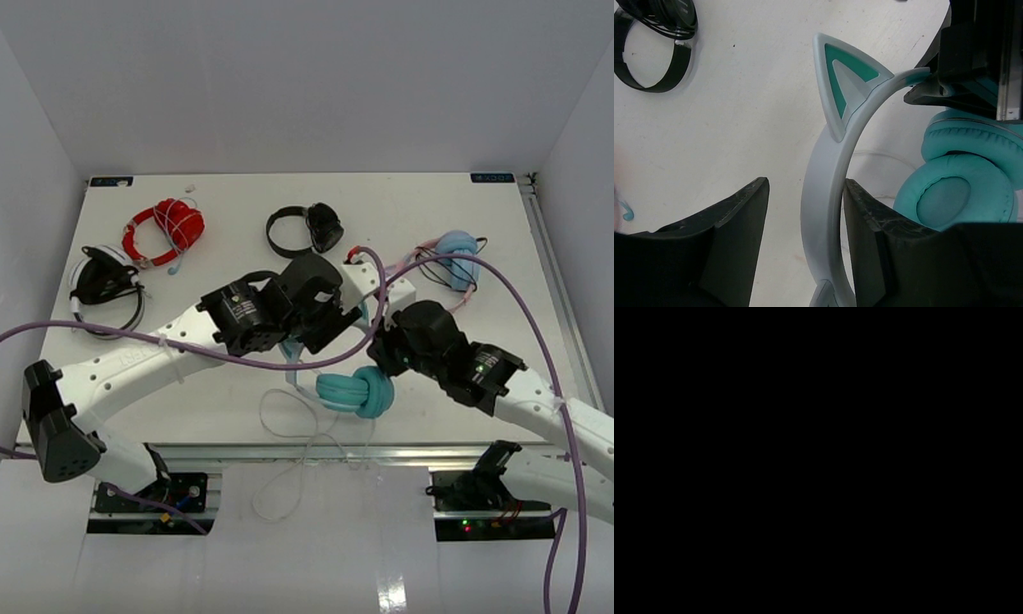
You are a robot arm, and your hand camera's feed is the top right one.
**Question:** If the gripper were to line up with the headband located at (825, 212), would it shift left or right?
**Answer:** From what I can see, right.

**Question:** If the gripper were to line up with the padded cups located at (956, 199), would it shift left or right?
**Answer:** From what I can see, right.

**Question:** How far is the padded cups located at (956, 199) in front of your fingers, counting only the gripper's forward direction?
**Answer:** About 0.3 inches.

